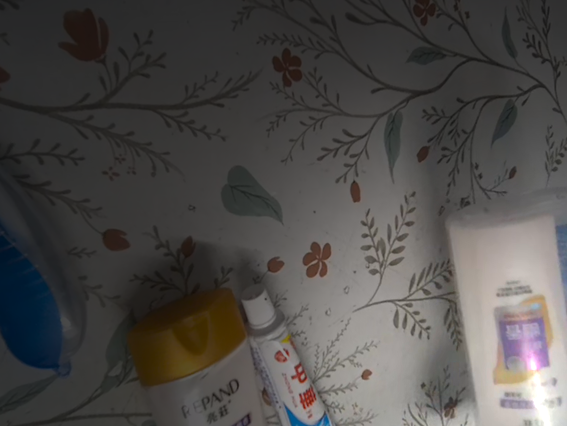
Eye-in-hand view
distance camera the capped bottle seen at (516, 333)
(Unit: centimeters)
Roughly 19.2 cm.
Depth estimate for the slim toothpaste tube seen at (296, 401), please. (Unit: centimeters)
Roughly 20.9 cm.
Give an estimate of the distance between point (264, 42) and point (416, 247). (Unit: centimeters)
Roughly 13.0 cm.
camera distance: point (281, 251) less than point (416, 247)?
Yes.
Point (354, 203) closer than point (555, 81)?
Yes.
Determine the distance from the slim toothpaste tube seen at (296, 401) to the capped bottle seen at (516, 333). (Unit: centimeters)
Roughly 9.5 cm.
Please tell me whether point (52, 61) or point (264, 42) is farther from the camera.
Point (264, 42).
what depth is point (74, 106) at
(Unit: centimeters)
Roughly 16.8 cm.
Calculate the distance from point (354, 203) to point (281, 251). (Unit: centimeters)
Roughly 4.6 cm.
